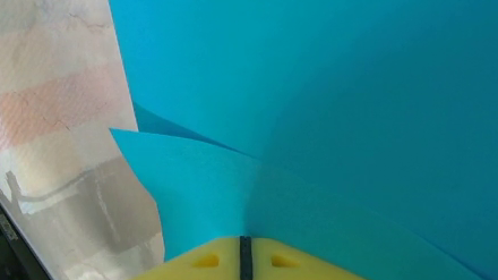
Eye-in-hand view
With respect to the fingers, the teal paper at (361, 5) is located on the right.
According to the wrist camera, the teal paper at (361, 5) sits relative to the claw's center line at 5.8 centimetres up.
